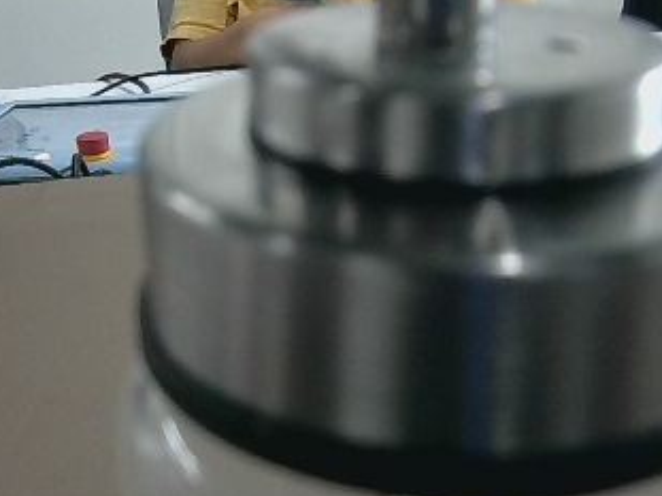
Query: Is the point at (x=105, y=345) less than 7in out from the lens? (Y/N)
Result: N.
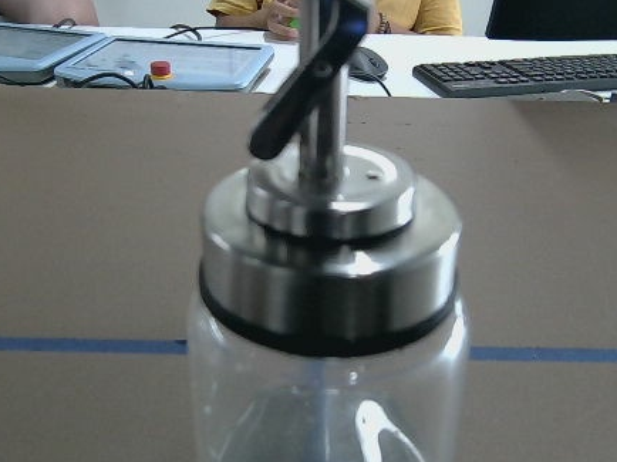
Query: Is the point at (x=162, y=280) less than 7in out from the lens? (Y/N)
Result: N.
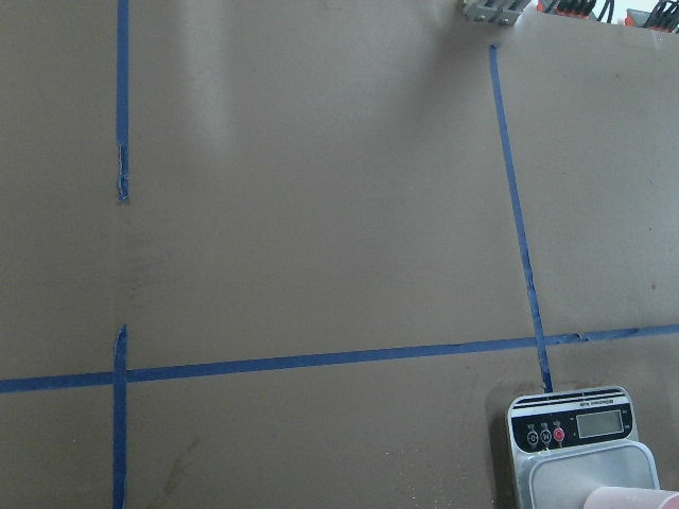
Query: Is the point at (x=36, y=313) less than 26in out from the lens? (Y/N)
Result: Y.
